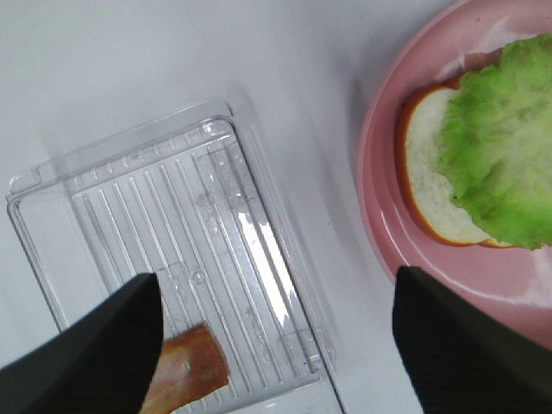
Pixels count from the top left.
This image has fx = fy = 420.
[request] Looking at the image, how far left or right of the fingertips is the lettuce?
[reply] 12.3 cm right
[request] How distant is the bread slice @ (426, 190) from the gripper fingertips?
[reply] roughly 15.6 cm
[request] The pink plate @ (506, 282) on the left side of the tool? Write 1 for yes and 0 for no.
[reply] 0
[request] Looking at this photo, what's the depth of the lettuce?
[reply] roughly 23.6 cm
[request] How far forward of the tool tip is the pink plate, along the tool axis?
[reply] roughly 12.5 cm
